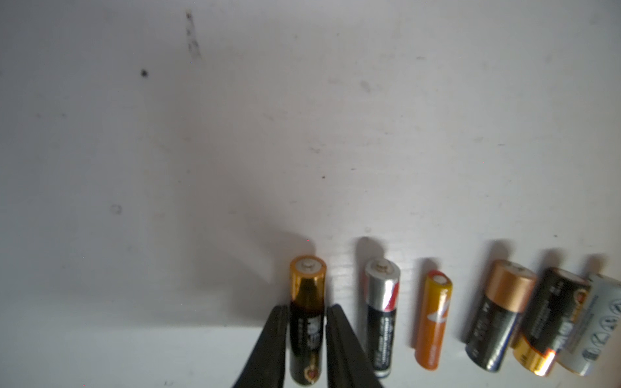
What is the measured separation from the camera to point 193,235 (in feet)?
0.272

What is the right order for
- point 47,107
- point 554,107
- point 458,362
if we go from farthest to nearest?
point 458,362, point 554,107, point 47,107

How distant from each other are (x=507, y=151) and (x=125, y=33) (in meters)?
0.140

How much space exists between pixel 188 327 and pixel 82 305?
0.129 ft

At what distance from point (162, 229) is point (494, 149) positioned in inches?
5.17

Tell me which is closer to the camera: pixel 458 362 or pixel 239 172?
pixel 239 172

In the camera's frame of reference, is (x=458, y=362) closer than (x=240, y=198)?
No

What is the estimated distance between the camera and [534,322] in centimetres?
11.1

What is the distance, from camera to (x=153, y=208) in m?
0.078

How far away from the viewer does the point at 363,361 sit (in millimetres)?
66

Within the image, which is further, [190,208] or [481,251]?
[481,251]

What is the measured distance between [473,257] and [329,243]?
0.224 feet

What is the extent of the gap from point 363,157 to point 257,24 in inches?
2.13

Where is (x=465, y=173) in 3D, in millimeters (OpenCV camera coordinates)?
(63, -8, 90)

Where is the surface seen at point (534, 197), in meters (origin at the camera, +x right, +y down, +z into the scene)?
(0.098, 0.002, 0.097)

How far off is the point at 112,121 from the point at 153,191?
0.024 m

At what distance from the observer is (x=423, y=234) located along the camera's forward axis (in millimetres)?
95

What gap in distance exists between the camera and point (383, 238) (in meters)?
0.093

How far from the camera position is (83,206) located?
7.5 cm

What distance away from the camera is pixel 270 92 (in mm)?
73

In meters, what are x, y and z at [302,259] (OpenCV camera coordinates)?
(-0.003, 0.024, 0.088)

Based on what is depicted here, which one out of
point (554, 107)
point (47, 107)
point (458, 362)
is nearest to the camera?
point (47, 107)

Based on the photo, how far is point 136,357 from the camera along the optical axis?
93mm
